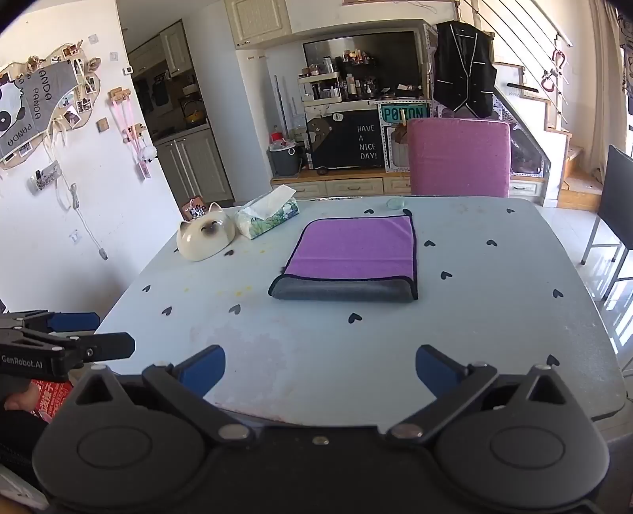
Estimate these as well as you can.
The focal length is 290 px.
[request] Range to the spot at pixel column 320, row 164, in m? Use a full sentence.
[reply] Along the camera's viewing axis, the spot at pixel column 320, row 164 is 2.39 m out.
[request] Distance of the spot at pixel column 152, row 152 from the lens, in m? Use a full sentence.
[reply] Looking through the camera, the spot at pixel column 152, row 152 is about 1.24 m away.
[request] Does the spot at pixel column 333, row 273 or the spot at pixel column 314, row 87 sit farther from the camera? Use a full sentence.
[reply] Depth comparison of the spot at pixel column 333, row 273 and the spot at pixel column 314, row 87: the farther is the spot at pixel column 314, row 87.
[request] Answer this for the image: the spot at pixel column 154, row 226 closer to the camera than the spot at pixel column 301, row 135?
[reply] yep
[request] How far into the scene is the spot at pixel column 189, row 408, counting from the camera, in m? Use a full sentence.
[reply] The distance from the camera to the spot at pixel column 189, row 408 is 0.06 m.
